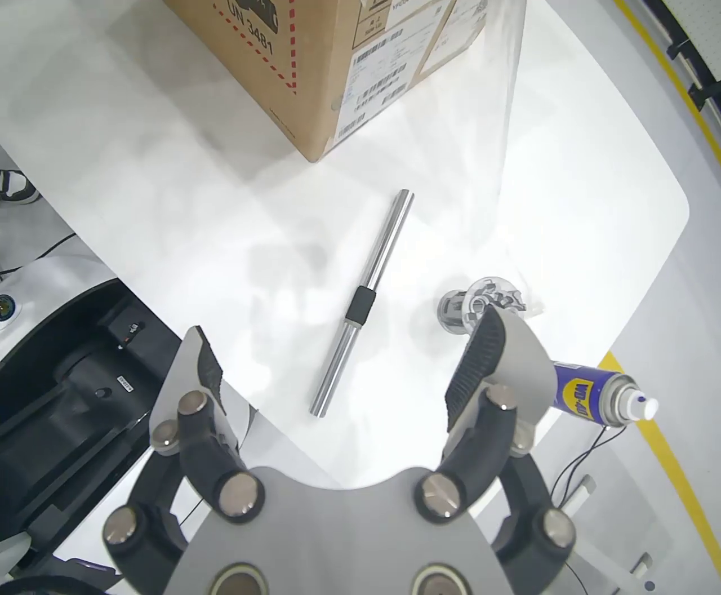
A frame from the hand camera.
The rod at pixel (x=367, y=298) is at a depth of 24.5 cm.
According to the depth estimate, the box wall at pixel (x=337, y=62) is 14.9 cm from the camera.
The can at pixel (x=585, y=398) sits 21.2 cm from the camera.
